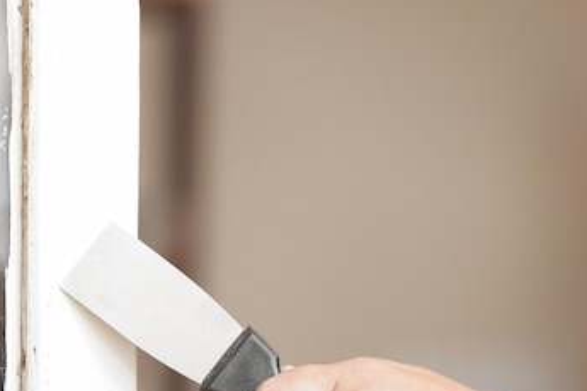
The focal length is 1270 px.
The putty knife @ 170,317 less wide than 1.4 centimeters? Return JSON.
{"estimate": false}
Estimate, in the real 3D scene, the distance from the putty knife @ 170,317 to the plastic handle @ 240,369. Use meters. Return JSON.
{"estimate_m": 0.035}
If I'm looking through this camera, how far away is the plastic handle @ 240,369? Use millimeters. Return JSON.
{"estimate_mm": 509}
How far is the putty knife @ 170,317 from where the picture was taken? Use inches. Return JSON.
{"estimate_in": 19.8}
